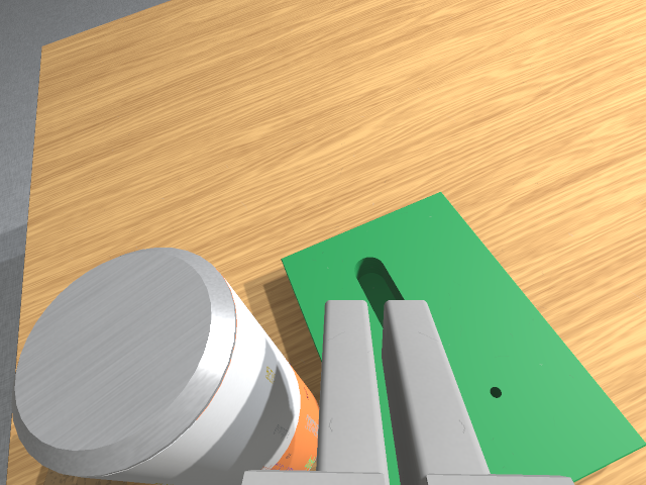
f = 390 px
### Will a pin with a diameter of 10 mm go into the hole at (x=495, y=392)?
nope

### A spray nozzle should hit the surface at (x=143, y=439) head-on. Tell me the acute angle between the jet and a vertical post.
45°

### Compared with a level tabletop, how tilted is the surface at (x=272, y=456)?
90°

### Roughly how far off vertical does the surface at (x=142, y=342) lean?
90°

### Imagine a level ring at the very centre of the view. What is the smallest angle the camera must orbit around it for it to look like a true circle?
35°

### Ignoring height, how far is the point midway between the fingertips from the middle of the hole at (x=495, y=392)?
50 mm

